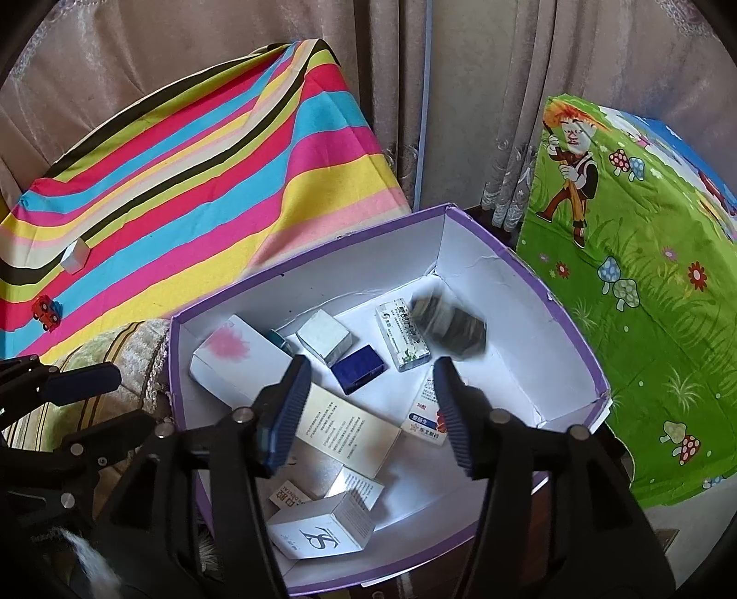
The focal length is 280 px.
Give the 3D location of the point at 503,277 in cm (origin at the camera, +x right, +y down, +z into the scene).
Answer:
(12.5, -0.9, 25.2)

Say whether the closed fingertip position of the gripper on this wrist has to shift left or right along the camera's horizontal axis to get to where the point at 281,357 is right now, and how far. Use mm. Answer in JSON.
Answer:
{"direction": "left", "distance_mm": 82}

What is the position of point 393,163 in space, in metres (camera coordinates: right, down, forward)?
(0.055, -0.326, 0.701)

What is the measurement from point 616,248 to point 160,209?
0.690 meters

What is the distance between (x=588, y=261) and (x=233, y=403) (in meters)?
0.540

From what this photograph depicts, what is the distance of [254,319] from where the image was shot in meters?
0.264

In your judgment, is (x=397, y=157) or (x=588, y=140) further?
(x=397, y=157)

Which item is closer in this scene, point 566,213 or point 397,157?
point 566,213

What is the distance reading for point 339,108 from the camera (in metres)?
0.274

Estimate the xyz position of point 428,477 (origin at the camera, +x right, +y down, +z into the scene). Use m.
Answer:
(0.053, 0.182, 0.225)

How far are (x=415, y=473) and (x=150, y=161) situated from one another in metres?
0.732

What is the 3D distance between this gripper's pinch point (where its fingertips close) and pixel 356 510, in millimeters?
141

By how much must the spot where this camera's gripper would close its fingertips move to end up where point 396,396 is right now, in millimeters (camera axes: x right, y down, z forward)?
(23, 75, 146)

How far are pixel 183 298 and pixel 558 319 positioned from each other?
338 millimetres

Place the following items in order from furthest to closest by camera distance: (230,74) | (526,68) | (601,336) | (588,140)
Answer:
1. (526,68)
2. (230,74)
3. (601,336)
4. (588,140)

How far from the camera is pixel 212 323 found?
0.236 meters

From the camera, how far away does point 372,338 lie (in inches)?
12.32

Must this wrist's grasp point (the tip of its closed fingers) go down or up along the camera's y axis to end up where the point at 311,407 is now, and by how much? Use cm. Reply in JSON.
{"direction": "down", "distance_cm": 6.6}

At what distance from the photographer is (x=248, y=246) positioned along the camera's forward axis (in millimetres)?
254

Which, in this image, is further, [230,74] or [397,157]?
[397,157]

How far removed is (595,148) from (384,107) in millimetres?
459

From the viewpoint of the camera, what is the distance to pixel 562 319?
198 mm

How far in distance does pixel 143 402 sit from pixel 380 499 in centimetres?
22.1

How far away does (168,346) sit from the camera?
0.640 feet

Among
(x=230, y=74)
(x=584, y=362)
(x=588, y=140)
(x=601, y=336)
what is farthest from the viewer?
(x=230, y=74)

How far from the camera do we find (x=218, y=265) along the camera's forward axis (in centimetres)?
24.5

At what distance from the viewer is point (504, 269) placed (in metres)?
0.246
